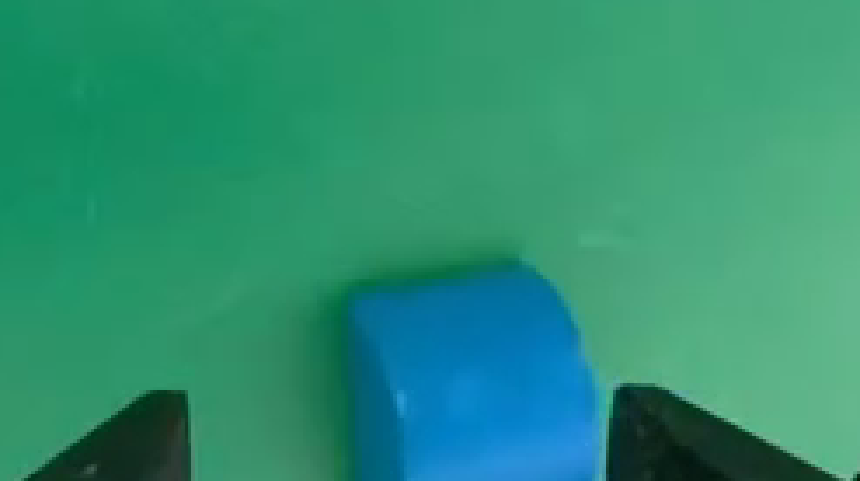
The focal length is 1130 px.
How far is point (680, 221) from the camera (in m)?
0.17
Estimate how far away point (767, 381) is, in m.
0.18
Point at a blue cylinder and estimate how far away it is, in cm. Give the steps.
Location: (468, 364)
Endpoints: (357, 422), (593, 381)
Apparent size = √((593 − 357)² + (422 − 381)²) = 240 px
Actual size ≈ 3.2 cm
Depth = focal length × actual size ÷ apparent size = 1130 × 3.2 ÷ 240 = 15.1 cm
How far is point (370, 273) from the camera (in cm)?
15.8
